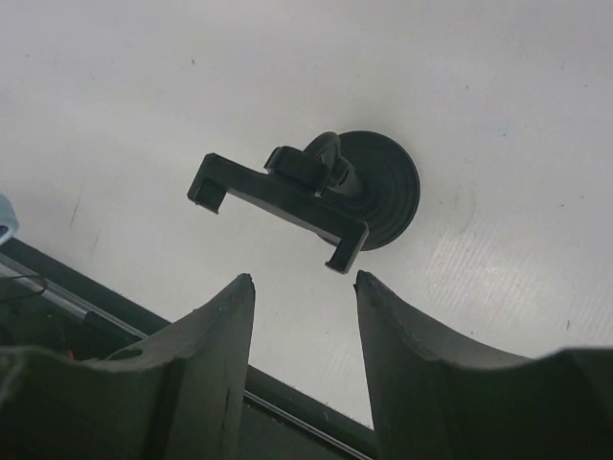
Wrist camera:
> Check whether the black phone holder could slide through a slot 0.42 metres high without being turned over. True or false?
true
